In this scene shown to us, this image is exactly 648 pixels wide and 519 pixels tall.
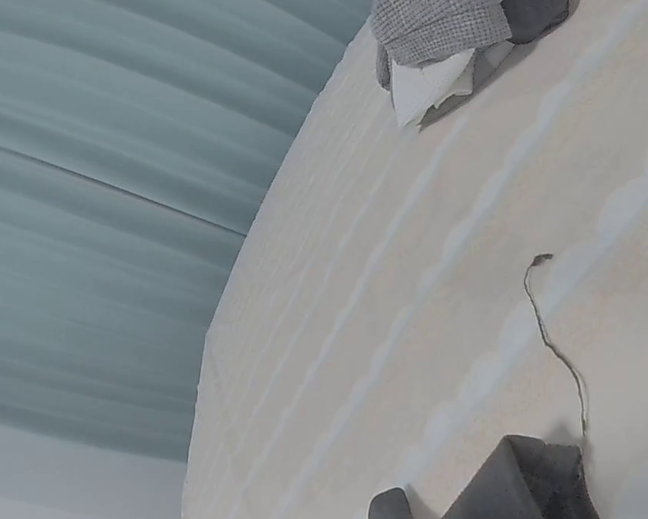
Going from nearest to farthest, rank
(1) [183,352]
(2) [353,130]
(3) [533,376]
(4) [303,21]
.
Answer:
(3) [533,376], (2) [353,130], (4) [303,21], (1) [183,352]

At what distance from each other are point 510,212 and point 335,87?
0.813m

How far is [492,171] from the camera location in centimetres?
20.0

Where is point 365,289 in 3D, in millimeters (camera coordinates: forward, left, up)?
(287, -29, -21)

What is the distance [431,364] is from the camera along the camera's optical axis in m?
0.181

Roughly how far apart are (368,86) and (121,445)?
2.502 m

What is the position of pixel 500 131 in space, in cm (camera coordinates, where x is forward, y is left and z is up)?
(20.9, -9.2, 7.5)

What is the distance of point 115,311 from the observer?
1.829 m

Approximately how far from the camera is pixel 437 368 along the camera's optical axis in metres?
0.176

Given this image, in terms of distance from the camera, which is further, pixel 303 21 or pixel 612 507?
pixel 303 21

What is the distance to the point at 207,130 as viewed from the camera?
4.850 feet

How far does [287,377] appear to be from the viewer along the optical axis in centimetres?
38.7

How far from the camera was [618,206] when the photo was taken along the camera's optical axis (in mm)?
117

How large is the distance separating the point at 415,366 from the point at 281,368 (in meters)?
0.248

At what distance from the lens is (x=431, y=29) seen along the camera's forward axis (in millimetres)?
225

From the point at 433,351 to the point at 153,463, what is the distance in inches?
106.16

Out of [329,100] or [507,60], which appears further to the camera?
[329,100]

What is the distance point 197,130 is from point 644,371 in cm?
156.9

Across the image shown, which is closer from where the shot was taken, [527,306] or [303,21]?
[527,306]

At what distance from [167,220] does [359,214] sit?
143.4 cm

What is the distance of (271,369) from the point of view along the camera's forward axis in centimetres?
45.3

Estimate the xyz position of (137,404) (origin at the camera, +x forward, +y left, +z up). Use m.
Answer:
(2.127, 1.058, -0.717)

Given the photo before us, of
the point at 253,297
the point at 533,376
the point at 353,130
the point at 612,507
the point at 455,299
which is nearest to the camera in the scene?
the point at 612,507
